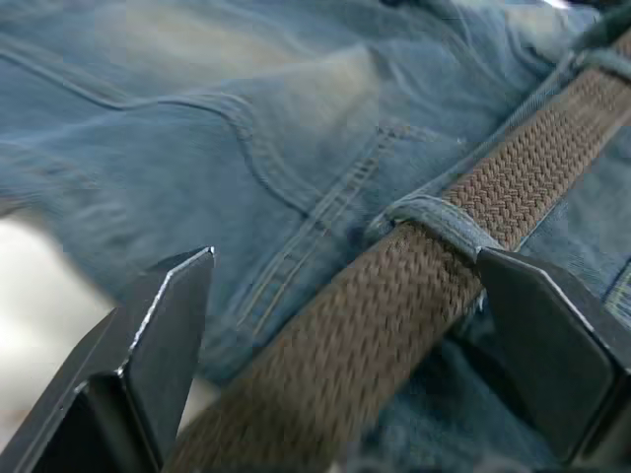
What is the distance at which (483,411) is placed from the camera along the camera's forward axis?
103 mm

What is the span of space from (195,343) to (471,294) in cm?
7.2

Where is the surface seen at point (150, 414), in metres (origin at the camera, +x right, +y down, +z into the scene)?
(-0.027, 0.030, 0.064)

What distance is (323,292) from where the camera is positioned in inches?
4.10

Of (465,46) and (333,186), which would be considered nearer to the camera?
(333,186)

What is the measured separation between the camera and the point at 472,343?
11.0cm

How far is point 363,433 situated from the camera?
87 mm

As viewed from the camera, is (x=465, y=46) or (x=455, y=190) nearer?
(x=455, y=190)

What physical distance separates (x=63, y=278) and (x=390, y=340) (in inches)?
3.60

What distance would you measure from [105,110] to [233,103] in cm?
4.9

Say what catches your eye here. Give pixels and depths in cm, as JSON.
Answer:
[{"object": "belt", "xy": [394, 304], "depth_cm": 9.9}]

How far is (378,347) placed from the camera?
95mm

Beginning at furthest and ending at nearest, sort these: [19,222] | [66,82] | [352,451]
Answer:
[66,82]
[19,222]
[352,451]

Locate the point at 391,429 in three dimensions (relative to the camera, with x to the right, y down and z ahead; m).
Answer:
(0.019, 0.047, 0.093)

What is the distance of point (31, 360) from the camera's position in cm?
9.7

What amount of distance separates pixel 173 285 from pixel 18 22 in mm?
181

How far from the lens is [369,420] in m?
0.089

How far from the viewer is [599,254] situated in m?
0.144
